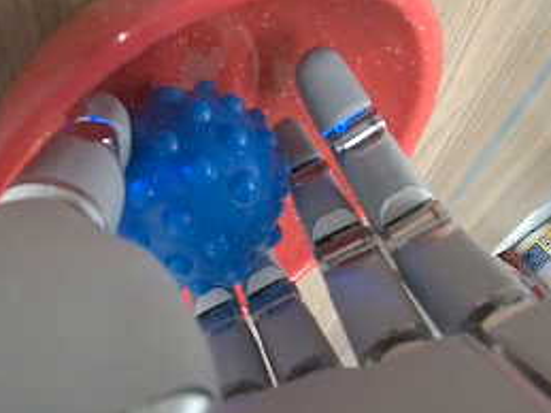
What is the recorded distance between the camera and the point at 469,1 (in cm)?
24.3

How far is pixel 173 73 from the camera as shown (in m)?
0.154

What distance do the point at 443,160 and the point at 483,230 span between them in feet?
0.985

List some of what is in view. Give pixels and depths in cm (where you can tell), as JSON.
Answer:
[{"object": "bowl", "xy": [377, 1]}, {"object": "ball", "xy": [198, 182], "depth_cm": 12.0}]

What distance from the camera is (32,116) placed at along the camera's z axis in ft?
0.266

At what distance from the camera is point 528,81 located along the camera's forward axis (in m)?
0.357

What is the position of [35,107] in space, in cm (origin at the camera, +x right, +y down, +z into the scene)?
(-4.4, -1.7, 8.1)

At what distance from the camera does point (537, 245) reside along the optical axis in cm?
125.5

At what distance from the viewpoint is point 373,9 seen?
133 millimetres

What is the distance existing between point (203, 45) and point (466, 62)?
18.0 centimetres

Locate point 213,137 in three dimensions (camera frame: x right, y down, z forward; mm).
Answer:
(-17, -16, 122)

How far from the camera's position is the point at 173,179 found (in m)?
0.119

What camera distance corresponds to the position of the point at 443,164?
1.265 ft
